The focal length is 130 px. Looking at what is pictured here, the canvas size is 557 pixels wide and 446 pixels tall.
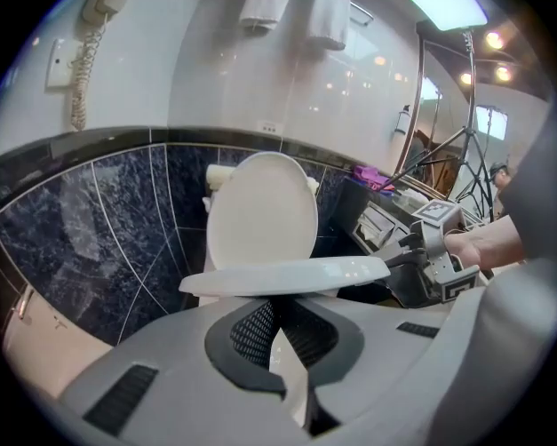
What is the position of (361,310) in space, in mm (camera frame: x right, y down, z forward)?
(47, 50, 62)

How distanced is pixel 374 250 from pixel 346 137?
0.496 meters

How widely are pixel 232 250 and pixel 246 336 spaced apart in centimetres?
37.5

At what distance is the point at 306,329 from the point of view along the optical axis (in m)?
0.074

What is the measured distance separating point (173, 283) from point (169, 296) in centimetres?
7.3

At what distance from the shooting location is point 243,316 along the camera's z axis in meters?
0.065

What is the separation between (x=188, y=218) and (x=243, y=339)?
0.683 meters

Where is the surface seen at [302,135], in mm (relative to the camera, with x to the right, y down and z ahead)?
(97, -354, 478)

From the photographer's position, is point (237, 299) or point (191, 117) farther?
point (191, 117)

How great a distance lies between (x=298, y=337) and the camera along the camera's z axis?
0.081 m

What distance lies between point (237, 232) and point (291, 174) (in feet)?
0.781

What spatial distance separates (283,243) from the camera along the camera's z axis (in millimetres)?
450

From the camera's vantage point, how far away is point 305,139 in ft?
1.601

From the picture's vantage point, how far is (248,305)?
7.8cm

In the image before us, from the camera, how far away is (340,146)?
0.522 meters

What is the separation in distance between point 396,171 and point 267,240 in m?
0.850

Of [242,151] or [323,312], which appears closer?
[323,312]

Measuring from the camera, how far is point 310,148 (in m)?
0.511

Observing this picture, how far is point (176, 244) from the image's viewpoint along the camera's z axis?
0.608 meters

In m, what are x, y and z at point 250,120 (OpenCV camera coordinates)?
(-0.103, -0.382, 0.419)

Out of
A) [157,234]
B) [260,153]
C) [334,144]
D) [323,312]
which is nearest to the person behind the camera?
[323,312]

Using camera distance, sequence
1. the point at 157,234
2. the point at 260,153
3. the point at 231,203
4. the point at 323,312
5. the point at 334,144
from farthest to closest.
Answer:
1. the point at 334,144
2. the point at 157,234
3. the point at 231,203
4. the point at 260,153
5. the point at 323,312

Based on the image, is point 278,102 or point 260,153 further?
point 278,102
